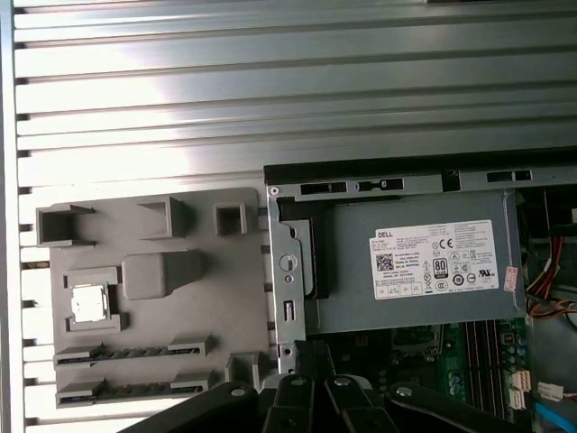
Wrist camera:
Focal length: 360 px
How far from the camera would you say the spot at pixel [234, 245] is? A rough figure will do.
37 centimeters
How far from the camera would you say the spot at pixel [197, 409] is? A rough figure will do.
9 centimeters
How far from the camera would you say the grey holder tray at [145, 244] is? A rough figure will do.
37 centimeters
How far from the camera would you say the cpu at [88, 304] is? A rough figure will do.
35 centimeters
How far from the camera would you say the spot at pixel [162, 295] is? A rough figure will do.
23 centimeters
How far from the camera would you say the spot at pixel [102, 219] is? A rough figure will do.
37 centimeters
